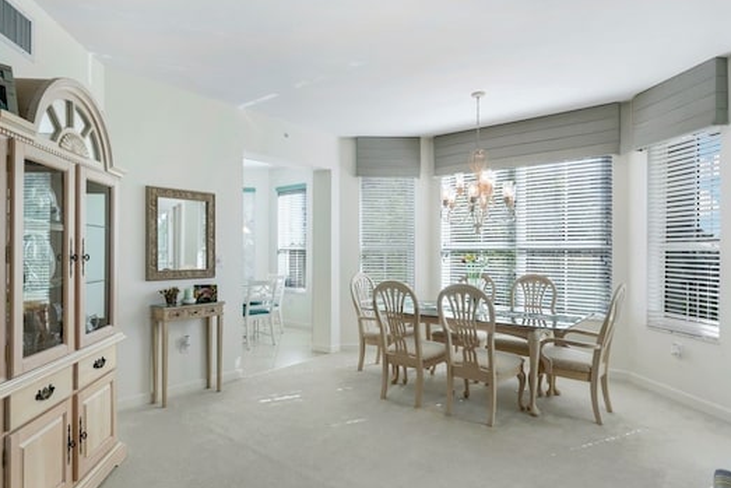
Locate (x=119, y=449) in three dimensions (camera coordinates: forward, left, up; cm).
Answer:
(255, 151, -126)

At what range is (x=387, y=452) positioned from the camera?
2.85 m

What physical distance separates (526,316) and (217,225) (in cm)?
305

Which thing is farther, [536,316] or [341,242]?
[341,242]

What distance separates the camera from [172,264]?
12.9 feet

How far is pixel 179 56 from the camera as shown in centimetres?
336

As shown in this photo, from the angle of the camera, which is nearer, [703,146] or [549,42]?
[549,42]

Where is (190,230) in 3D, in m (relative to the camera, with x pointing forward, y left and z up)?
(4.10, 1.68, 0.13)

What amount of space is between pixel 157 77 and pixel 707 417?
539 centimetres

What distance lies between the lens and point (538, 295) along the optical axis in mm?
4861

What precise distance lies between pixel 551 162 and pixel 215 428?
14.6 ft

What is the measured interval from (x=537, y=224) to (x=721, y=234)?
5.99 feet

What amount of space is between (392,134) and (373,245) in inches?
58.2

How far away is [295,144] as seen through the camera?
5372 millimetres

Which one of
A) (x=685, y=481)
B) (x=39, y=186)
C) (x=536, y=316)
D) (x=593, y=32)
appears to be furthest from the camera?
(x=536, y=316)

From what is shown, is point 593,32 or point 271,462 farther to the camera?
point 593,32

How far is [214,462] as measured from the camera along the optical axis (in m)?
2.62

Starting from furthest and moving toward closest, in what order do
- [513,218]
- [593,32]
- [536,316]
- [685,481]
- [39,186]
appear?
[513,218]
[536,316]
[593,32]
[685,481]
[39,186]

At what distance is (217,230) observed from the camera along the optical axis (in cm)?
434

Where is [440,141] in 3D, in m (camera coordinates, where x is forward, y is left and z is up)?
(6.00, -0.99, 1.35)

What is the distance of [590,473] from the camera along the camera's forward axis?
2.64m

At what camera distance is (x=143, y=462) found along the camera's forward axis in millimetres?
2594

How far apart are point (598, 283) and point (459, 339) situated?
87.8 inches
